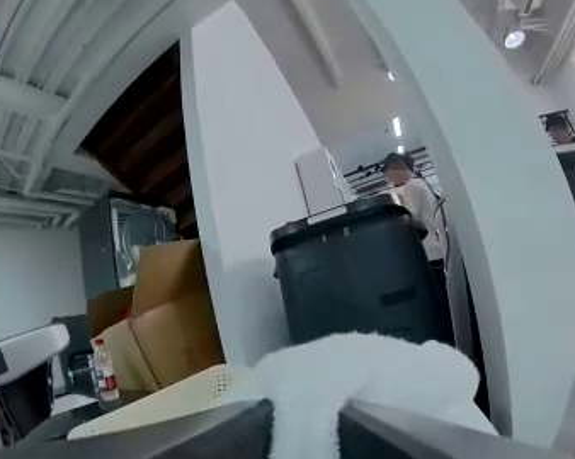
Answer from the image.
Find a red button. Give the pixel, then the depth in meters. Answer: can't see any red button
Where in the image do you see the dark bin, and how far from the camera (in meters)? Answer: (x=354, y=288), 0.80 m
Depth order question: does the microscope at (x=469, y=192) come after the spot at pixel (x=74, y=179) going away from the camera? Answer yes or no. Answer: not in this picture
How much farther from the viewer is the spot at pixel (x=322, y=89) than the spot at pixel (x=72, y=179)? Answer: 3.82 m
